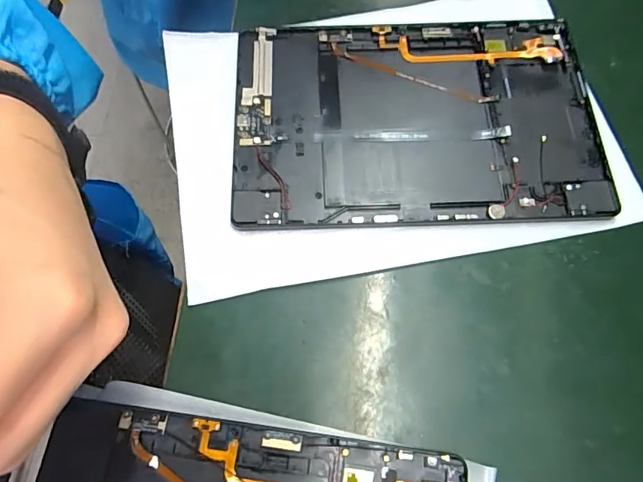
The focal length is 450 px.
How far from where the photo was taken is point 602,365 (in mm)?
250

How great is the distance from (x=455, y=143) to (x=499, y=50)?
0.09 meters

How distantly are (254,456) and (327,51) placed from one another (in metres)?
0.27

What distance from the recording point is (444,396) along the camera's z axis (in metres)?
0.24

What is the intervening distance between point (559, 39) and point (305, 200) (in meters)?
0.22

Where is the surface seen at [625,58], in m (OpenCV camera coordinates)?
(0.220, -0.132, 0.326)

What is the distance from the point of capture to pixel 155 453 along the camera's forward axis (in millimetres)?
231

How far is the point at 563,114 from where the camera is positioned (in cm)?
30.4

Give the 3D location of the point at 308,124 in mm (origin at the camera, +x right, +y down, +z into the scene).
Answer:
(-9, -78, 302)

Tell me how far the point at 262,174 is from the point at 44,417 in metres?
0.18

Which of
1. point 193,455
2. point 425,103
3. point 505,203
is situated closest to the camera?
point 193,455

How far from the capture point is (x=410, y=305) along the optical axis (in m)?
0.26

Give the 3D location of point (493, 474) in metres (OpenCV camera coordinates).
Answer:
(0.086, 0.116, 0.223)

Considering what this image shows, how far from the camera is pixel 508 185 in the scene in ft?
0.94

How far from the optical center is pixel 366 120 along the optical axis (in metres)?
0.30

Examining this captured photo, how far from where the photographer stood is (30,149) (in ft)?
0.60

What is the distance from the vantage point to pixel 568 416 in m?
0.24

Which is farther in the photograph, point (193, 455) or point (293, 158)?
point (293, 158)

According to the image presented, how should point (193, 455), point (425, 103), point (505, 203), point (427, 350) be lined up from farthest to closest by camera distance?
point (425, 103) → point (505, 203) → point (427, 350) → point (193, 455)

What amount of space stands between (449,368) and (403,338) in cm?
3.0

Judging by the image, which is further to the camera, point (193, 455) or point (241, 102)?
point (241, 102)

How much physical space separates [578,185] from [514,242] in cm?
5.8

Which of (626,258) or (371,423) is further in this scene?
(626,258)
